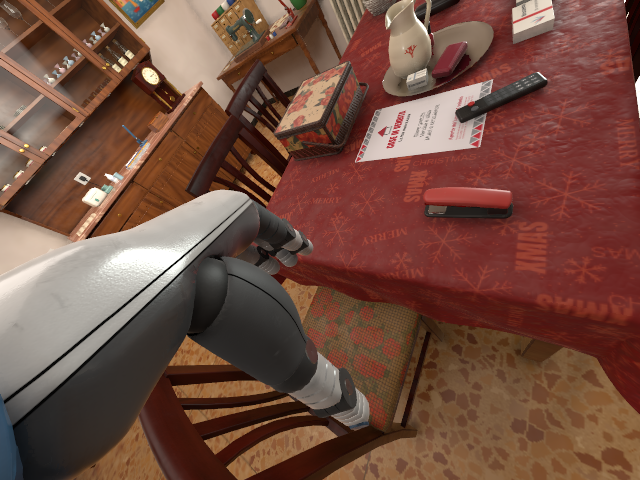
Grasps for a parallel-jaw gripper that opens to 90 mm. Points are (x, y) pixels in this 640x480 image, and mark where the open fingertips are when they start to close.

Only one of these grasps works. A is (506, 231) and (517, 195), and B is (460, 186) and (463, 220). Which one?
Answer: B

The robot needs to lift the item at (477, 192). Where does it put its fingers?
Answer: [[471, 221], [482, 186]]

